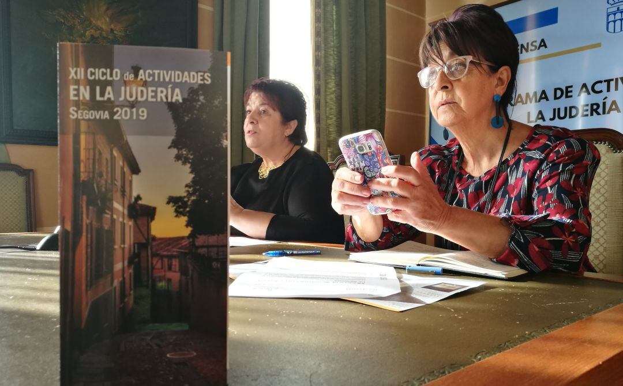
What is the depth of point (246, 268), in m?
0.86
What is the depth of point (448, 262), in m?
0.90
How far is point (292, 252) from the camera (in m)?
1.07
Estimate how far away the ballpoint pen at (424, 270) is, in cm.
85.7
